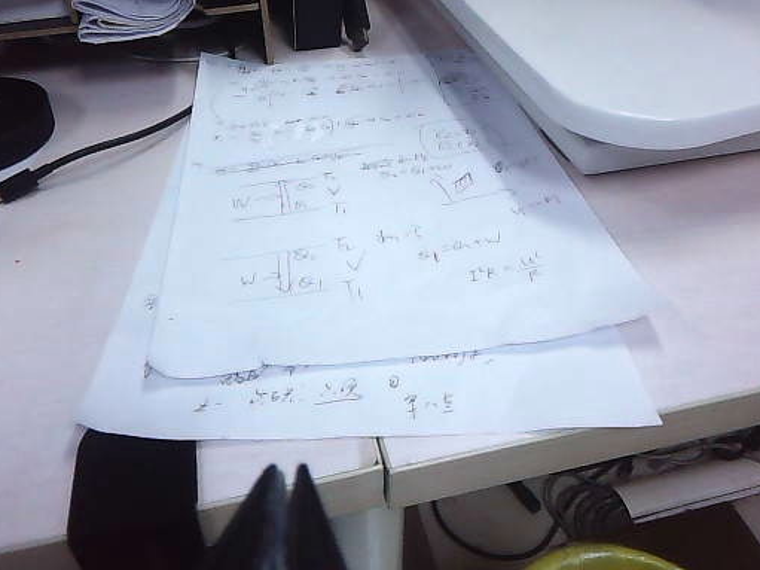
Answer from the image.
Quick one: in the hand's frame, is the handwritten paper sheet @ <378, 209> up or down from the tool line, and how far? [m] down 0.101 m
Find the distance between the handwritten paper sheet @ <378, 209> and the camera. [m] 0.352 m
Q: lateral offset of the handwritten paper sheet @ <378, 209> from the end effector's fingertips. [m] right 0.016 m
